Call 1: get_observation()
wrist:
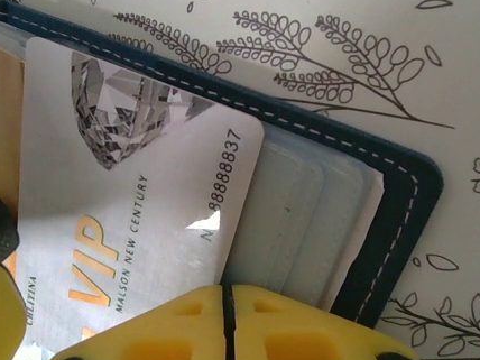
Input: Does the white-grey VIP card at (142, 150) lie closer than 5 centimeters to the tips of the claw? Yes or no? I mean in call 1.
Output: Yes
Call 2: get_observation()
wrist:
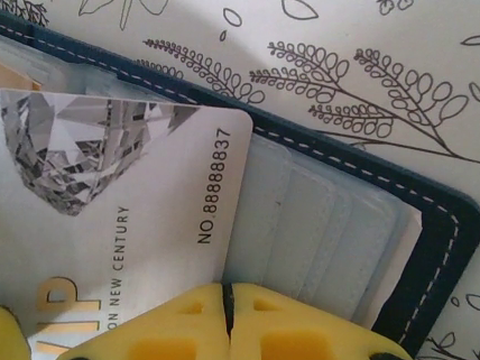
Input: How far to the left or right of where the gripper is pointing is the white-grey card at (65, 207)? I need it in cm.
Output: 2.9 to the left
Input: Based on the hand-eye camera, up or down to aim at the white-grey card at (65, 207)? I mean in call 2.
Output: up
